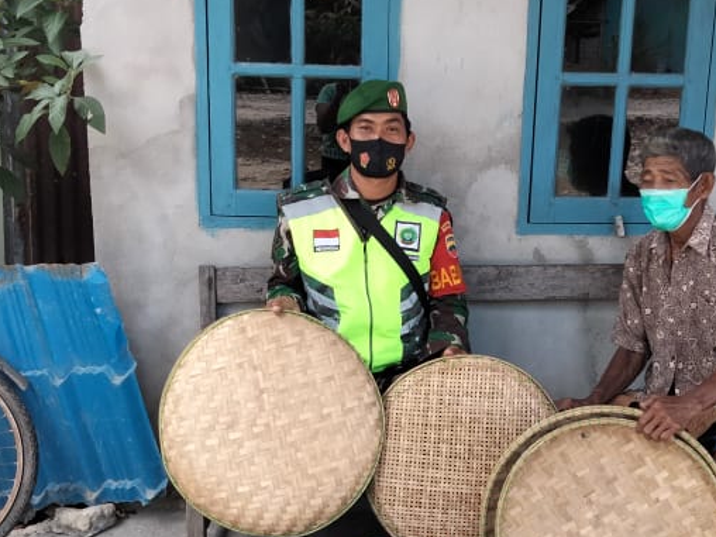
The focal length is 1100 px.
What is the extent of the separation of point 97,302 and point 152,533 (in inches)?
33.9

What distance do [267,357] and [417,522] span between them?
70cm

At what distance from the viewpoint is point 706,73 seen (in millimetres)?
3912

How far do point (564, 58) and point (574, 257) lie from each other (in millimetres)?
709

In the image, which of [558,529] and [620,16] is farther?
[620,16]

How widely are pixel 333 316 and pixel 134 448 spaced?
97 cm

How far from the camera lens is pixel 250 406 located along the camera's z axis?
131 inches

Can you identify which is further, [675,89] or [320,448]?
[675,89]

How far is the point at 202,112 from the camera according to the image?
12.9ft

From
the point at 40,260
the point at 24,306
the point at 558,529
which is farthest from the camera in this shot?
the point at 40,260

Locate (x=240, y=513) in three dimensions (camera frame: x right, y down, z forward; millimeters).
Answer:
(-355, 741, 3292)

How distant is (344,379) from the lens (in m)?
3.40

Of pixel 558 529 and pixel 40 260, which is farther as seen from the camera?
pixel 40 260

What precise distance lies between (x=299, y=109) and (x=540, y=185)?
90 cm

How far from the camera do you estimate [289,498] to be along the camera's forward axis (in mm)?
3305

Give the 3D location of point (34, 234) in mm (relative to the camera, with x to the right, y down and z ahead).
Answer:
(-1573, -158, 5470)

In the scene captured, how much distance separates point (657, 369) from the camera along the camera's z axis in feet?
11.3

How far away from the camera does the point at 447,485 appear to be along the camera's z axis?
340 cm

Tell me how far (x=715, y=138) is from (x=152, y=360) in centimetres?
221

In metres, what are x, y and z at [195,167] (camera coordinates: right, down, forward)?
(-0.57, -0.35, 3.97)

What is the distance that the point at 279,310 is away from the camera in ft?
11.2

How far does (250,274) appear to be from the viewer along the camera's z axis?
382 centimetres

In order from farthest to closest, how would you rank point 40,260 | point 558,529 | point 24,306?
point 40,260
point 24,306
point 558,529
